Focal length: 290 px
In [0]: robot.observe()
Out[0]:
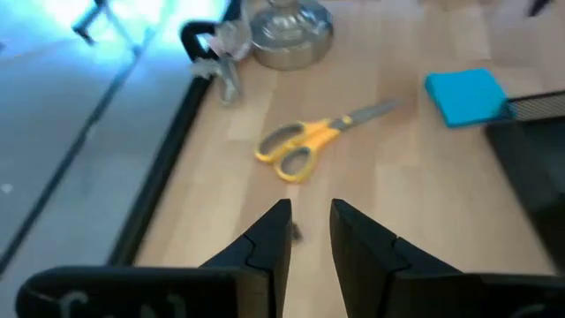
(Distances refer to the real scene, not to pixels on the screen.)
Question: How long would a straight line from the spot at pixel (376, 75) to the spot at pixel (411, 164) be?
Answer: 14.1 cm

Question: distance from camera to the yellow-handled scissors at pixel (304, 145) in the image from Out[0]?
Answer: 33.6 cm

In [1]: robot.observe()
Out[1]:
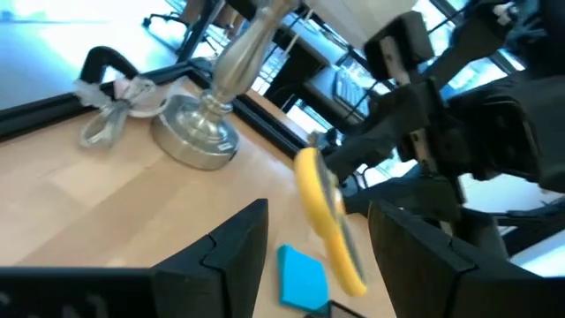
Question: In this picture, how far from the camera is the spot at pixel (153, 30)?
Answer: 246.6 cm

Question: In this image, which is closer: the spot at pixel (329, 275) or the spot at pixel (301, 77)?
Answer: The spot at pixel (329, 275)

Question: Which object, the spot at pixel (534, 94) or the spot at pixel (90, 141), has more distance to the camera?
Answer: The spot at pixel (90, 141)

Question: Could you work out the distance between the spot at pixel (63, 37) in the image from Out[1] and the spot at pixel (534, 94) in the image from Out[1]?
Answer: 221.0 cm

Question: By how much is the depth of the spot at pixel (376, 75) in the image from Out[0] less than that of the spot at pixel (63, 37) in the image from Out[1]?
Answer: 128.5 cm

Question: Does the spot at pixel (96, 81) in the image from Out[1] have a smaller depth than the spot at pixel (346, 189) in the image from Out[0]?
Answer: No

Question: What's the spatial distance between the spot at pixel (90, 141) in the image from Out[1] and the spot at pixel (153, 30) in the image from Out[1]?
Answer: 260.9 cm

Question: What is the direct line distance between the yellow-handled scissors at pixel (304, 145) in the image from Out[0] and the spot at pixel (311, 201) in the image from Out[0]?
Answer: 6.8 cm

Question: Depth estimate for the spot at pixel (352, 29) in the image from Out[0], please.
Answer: 44.0 cm

